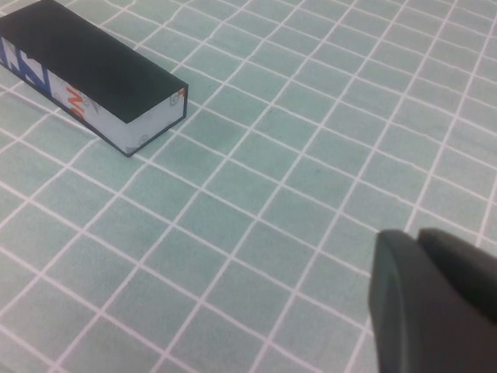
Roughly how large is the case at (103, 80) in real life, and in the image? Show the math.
Actual size ~ 17.3 cm
Edge pixels: (11, 13), (168, 128)
Size in pixels = sqrt((168 - 11)**2 + (128 - 13)**2) = 195 px
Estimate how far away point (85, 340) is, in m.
0.319
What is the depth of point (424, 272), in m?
0.096
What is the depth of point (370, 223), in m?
0.398
